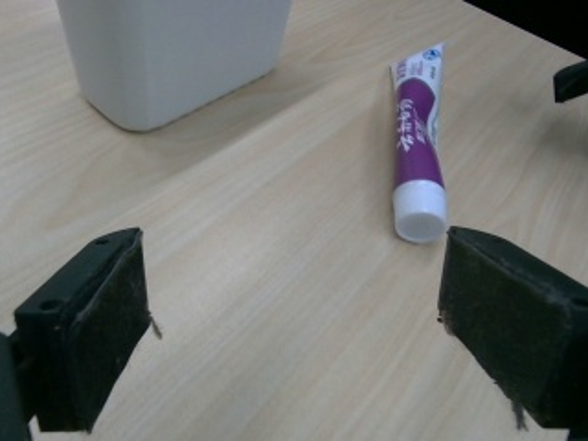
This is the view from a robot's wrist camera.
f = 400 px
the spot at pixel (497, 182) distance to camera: 0.30 m.
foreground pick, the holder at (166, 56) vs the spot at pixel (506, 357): The spot at pixel (506, 357).
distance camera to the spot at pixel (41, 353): 0.06 m.
